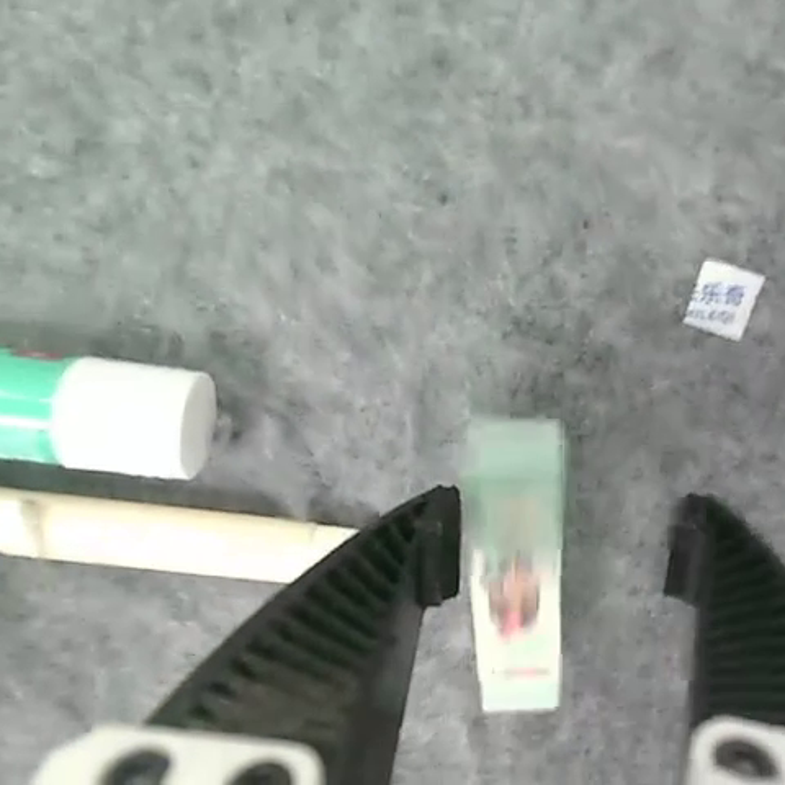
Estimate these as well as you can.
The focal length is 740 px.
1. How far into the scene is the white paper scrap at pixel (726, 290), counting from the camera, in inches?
Roughly 5.8 inches
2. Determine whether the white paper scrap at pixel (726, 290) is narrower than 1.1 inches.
Yes
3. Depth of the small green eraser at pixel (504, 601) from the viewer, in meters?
Roughly 0.135 meters
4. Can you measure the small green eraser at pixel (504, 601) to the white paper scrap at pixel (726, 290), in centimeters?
Roughly 7.4 centimeters
